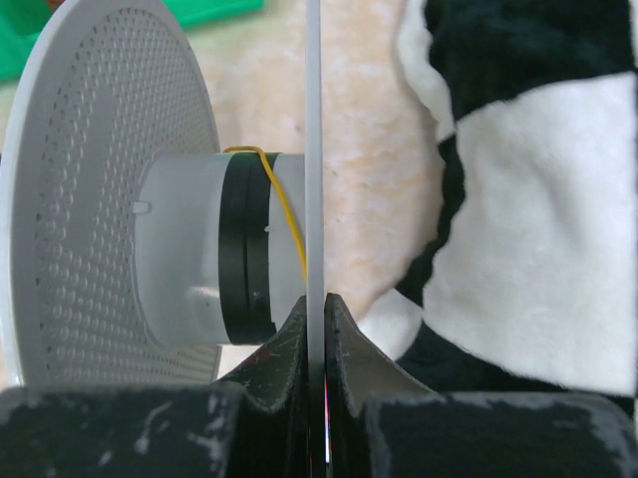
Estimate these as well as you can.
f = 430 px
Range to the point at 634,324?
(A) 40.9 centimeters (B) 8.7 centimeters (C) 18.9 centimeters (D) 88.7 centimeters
C
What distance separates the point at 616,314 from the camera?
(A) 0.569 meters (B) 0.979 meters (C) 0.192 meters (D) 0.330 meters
C
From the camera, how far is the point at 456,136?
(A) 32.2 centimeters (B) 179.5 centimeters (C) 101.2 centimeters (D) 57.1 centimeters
A
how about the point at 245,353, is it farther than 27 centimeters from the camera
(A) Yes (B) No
A
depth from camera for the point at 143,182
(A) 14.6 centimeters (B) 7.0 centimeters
A
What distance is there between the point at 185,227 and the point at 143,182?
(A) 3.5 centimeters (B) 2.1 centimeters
B
